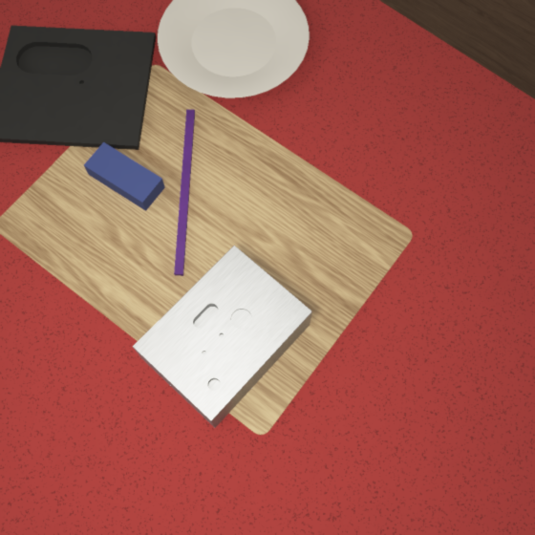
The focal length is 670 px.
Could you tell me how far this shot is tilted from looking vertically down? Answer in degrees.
About 21°.
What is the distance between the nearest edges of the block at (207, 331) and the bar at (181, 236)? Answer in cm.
About 3.2 centimeters.
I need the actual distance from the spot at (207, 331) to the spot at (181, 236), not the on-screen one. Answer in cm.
About 13.6 centimeters.
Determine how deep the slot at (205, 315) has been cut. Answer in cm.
About 1.1 centimeters.
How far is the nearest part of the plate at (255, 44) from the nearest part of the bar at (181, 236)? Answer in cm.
About 2.2 centimeters.
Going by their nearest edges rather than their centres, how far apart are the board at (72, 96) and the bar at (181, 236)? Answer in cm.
About 5.2 centimeters.
